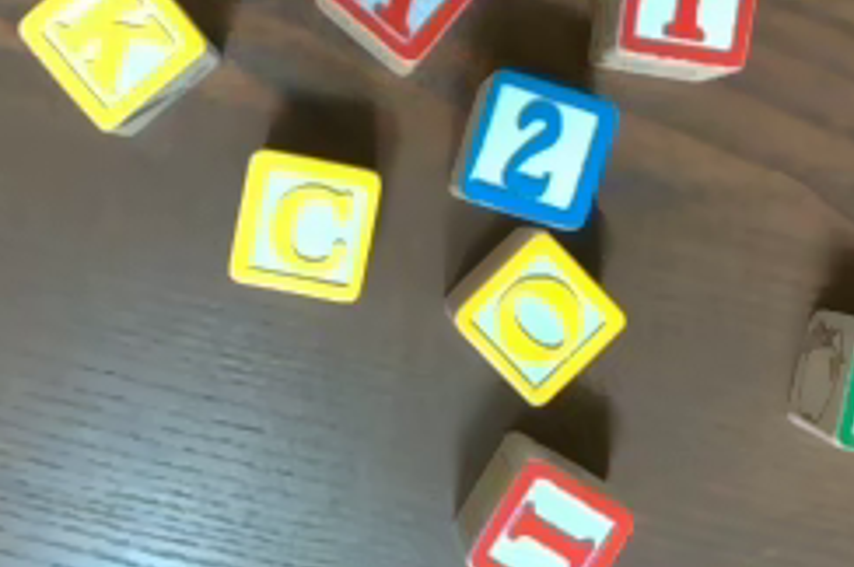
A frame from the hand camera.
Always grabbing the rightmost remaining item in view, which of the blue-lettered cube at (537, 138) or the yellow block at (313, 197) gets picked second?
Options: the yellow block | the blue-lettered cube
the yellow block
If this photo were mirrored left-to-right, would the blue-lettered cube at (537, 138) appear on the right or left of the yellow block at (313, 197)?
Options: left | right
left
